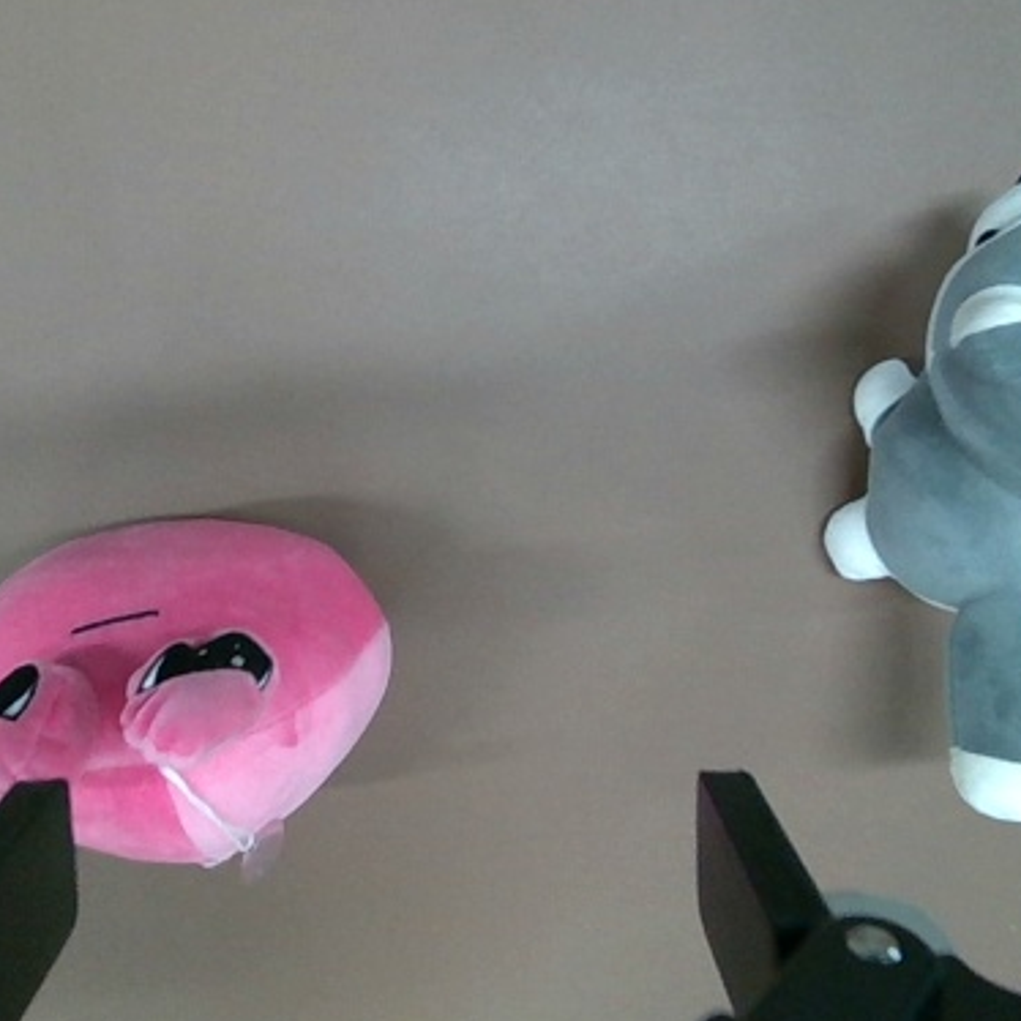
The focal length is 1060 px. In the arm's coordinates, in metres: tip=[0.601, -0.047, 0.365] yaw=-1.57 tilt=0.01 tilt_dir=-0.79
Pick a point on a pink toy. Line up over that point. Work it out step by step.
Pink toy: at (192, 670)
Where the gripper would land: (421, 450)
Error right in the picture ≈ -0.076 m
Error up in the picture ≈ -0.049 m
Picture right, in the arm's axes = (cos(yaw), sin(yaw)) = (cos(-1.57), sin(-1.57)) = (0.001, -1.000)
Picture up, in the arm's axes = (-sin(yaw), cos(yaw)) = (1.000, 0.001)
Move = error right × picture right + error up × picture up = -0.076 × (0.001, -1.000) + (-0.049) × (1.000, 0.001) = (-0.049, 0.076) m
Target = tip + move = (0.601, -0.047) + (-0.049, 0.076) = (0.552, 0.029) m
Length of the move = √((-0.049)² + 0.076²) = 0.090 m
Lined up before moving (within 0.02 m)? 0.090 ≥ 0.02, so no
